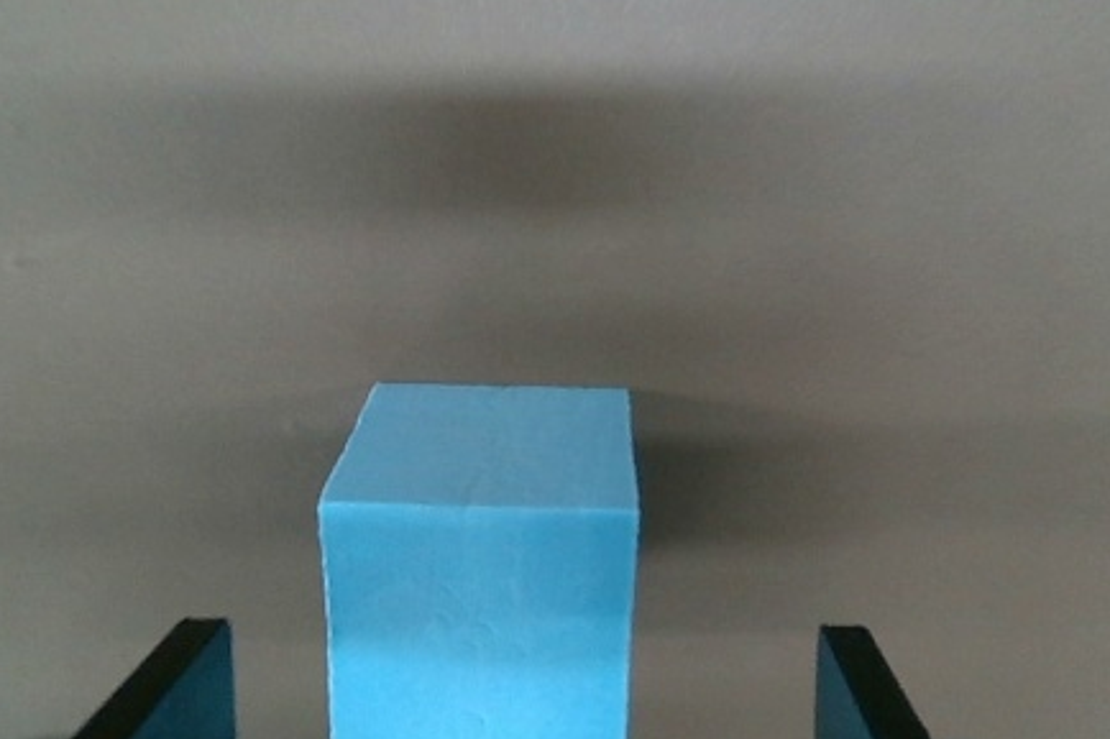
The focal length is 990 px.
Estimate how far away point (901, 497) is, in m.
0.255
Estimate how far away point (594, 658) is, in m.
0.198
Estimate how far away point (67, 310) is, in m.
0.238
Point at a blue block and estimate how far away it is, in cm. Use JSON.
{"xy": [476, 512], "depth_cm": 19.0}
